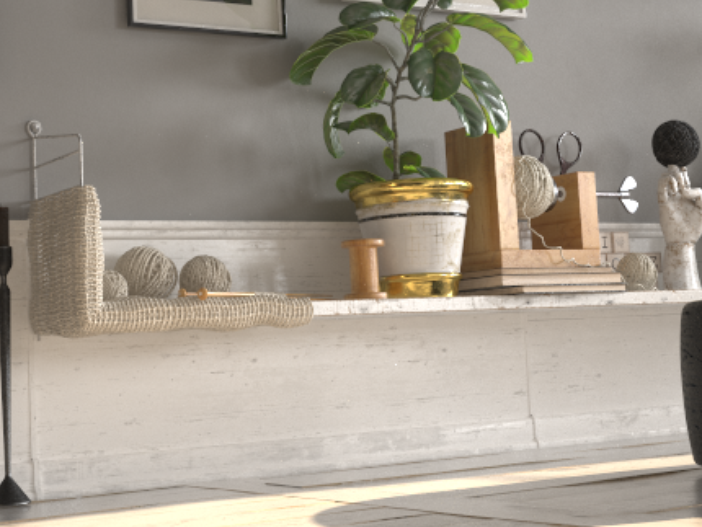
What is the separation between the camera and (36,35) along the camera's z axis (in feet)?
10.5

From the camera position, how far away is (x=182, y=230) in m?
3.34

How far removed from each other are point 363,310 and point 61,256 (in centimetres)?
70

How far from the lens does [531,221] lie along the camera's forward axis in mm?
3835

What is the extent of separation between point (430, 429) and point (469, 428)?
4.9 inches

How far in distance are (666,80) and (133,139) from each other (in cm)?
173

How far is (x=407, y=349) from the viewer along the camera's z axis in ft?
12.0

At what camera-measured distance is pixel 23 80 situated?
3.18 m

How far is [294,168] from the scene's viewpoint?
354 centimetres

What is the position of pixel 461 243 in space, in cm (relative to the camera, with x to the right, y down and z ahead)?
(26, -5, 343)

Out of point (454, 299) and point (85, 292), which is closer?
point (85, 292)

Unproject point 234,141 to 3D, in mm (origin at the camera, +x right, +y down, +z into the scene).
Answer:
(-280, -294, 3453)

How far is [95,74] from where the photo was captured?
10.7ft

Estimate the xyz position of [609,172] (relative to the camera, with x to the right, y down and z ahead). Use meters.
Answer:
(0.74, -0.26, 4.09)

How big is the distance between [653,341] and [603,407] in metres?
0.27

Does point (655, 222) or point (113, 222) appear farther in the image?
point (655, 222)

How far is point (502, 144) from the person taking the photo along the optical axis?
356 centimetres

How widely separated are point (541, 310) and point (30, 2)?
60.1 inches

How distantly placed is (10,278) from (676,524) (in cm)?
163

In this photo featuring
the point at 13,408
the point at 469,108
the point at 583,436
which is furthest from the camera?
the point at 583,436

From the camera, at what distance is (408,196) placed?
3.34 meters

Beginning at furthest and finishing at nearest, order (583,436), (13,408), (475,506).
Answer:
(583,436), (13,408), (475,506)
